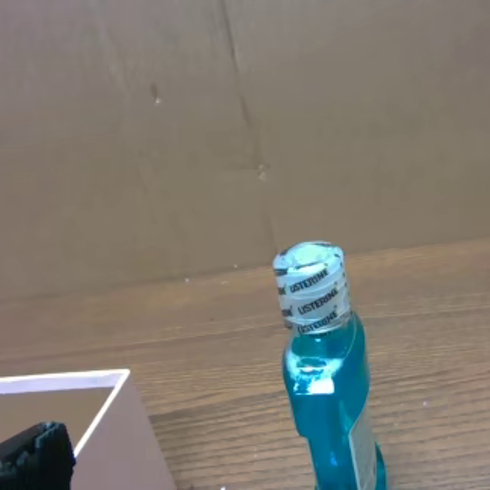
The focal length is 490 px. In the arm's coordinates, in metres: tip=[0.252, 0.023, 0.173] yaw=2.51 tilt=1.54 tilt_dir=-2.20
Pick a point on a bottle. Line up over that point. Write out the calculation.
Bottle: pixel (324, 357)
Where the gripper would land: below the image
Error right in the image ≈ 0.002 m
Error up in the image ≈ 0.099 m
Image right, in the arm's axes = (cos(yaw), sin(yaw)) = (cos(2.51), sin(2.51)) = (-0.807, 0.590)
Image up, in the arm's axes = (-sin(yaw), cos(yaw)) = (-0.590, -0.807)
Move = error right * image right + error up * image up = 0.002 * (-0.807, 0.590) + 0.099 * (-0.590, -0.807) = (-0.060, -0.079) m
Goal = tip + move = (0.252, 0.023) + (-0.060, -0.079) = (0.192, -0.056) m
Length of the move = sqrt((-0.060)^2 + (-0.079)^2) = 0.099 m
Lined up already (within 0.02 m)? 0.099 >= 0.02, so no
